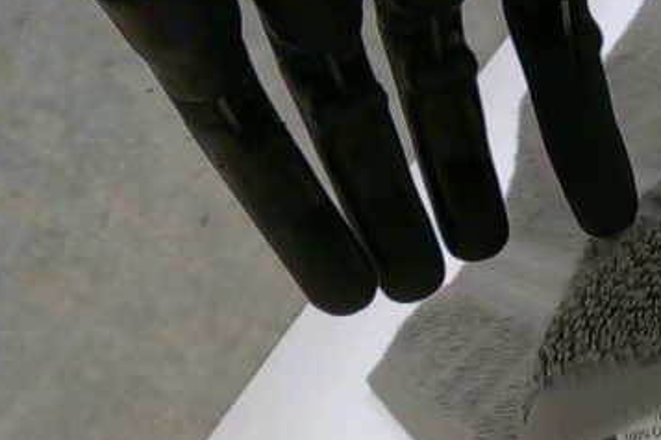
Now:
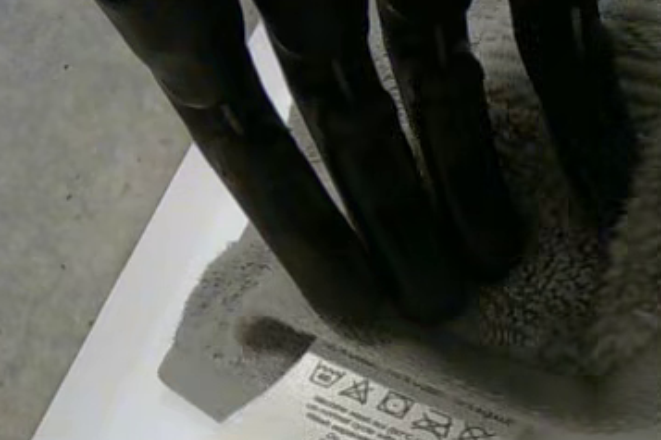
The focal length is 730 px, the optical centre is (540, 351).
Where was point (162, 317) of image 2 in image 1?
[365, 331]
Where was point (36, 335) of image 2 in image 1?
[253, 319]
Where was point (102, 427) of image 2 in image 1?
[304, 414]
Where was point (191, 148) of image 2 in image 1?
hidden
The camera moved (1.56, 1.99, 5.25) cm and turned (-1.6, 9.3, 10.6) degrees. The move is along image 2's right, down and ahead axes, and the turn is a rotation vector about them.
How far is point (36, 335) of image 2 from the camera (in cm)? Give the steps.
Same point in image 1: (253, 319)
Lens distortion: too large to triangulate
Estimated depth ≈ 48.2 cm
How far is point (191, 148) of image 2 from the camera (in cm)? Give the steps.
Same point in image 1: hidden, so can't triangulate
Estimated depth ≈ 53.3 cm
